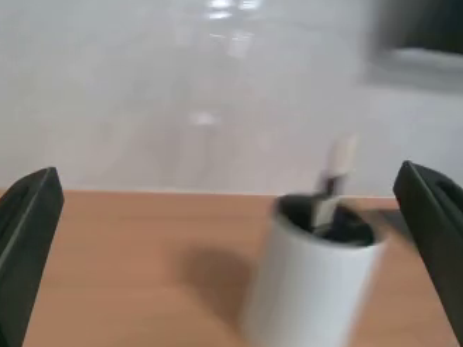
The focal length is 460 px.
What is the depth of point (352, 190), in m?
1.177
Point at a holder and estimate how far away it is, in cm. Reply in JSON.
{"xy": [311, 294], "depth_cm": 55.5}
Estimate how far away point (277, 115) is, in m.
1.055
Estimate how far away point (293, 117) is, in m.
1.066
